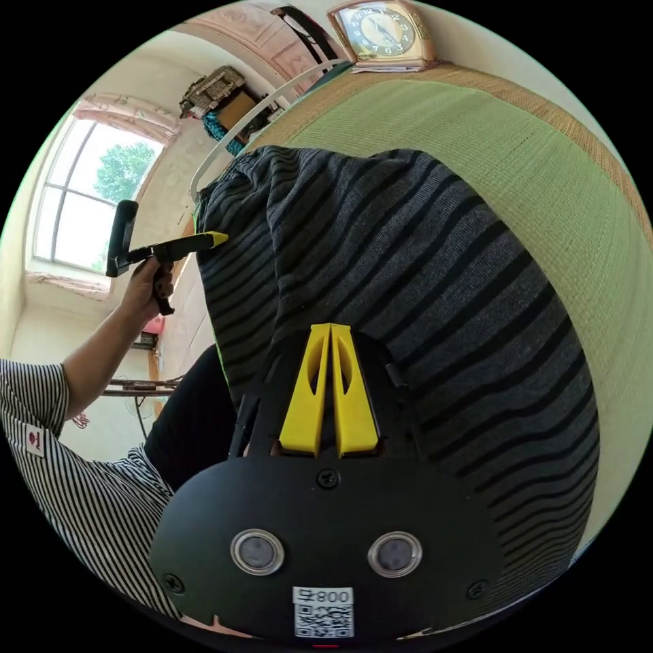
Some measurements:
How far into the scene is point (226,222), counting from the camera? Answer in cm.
26.5 cm
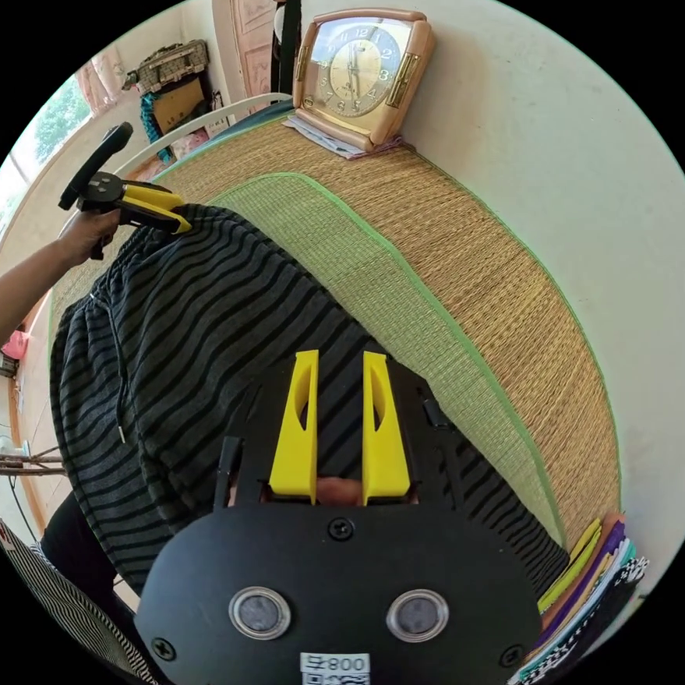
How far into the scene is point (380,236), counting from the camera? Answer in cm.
29.7 cm
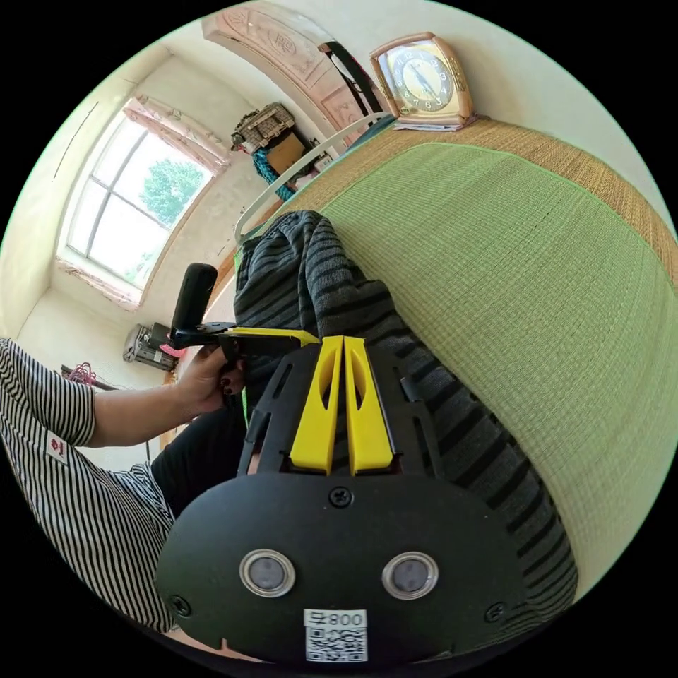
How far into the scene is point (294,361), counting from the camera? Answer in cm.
9.7 cm
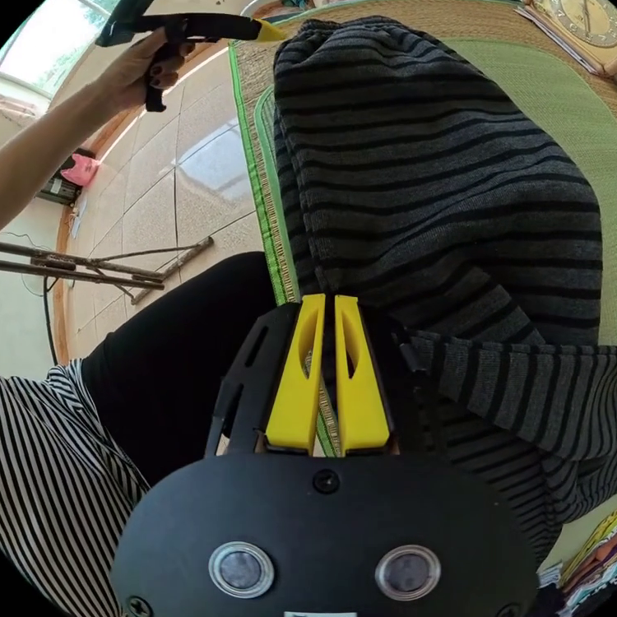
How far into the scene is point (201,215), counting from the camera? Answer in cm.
103.0 cm
